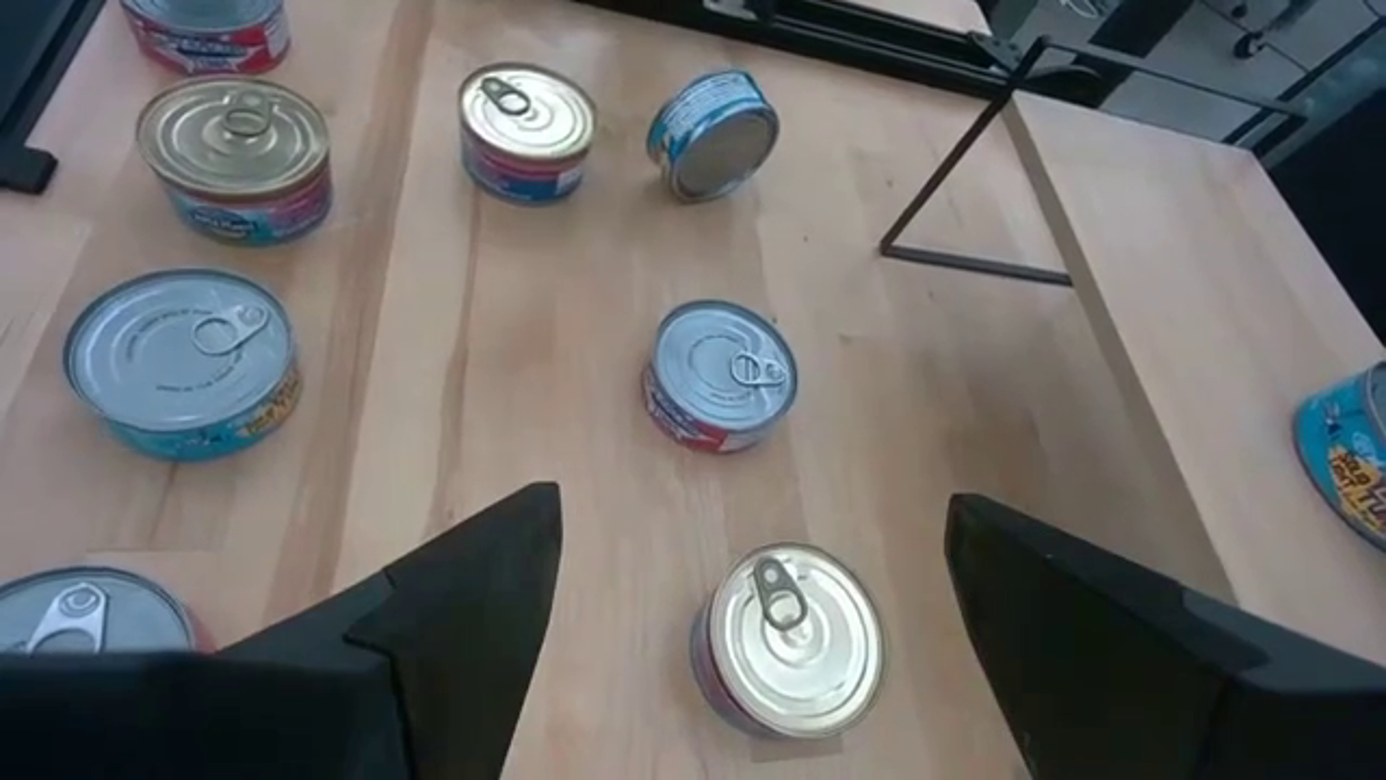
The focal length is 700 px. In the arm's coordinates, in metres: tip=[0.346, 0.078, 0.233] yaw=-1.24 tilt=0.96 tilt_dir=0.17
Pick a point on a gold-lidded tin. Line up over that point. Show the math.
Gold-lidded tin: at (787, 627)
Where the gripper would land: (593, 726)
Error right in the image ≈ 0.080 m
Error up in the image ≈ 0.039 m
Image right, in the arm's axes = (cos(yaw), sin(yaw)) = (cos(-1.24), sin(-1.24)) = (0.325, -0.946)
Image up, in the arm's axes = (-sin(yaw), cos(yaw)) = (0.946, 0.325)
Move = error right × image right + error up × image up = 0.080 × (0.325, -0.946) + 0.039 × (0.946, 0.325) = (0.063, -0.063) m
Goal = tip + move = (0.346, 0.078) + (0.063, -0.063) = (0.409, 0.015) m
Distance to move = √(0.063² + (-0.063)²) = 0.089 m
Lined up before the move (within 0.02 m)? 0.089 ≥ 0.02, so no
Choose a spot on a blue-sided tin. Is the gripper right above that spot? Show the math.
Blue-sided tin: at (715, 128)
Where the gripper would land: (593, 726)
Error right in the image ≈ 0.038 m
Error up in the image ≈ 0.324 m
Image right, in the arm's axes = (cos(yaw), sin(yaw)) = (cos(-1.24), sin(-1.24)) = (0.325, -0.946)
Image up, in the arm's axes = (-sin(yaw), cos(yaw)) = (0.946, 0.325)
Move = error right × image right + error up × image up = 0.038 × (0.325, -0.946) + 0.324 × (0.946, 0.325) = (0.319, 0.069) m
Goal = tip + move = (0.346, 0.078) + (0.319, 0.069) = (0.665, 0.147) m
Distance to move = √(0.319² + 0.069²) = 0.326 m
Lined up (within 0.02 m)? 0.326 ≥ 0.02, so no
